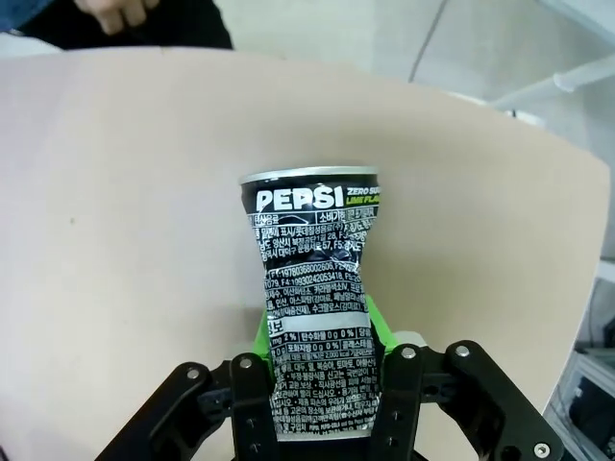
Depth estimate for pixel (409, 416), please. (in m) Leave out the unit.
0.082
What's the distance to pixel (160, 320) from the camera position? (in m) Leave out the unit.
0.172
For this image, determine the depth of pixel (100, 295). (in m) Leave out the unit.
0.171
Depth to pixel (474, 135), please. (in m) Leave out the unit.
0.158
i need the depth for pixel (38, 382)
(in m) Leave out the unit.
0.181
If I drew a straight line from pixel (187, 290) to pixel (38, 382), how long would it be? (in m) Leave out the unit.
0.153
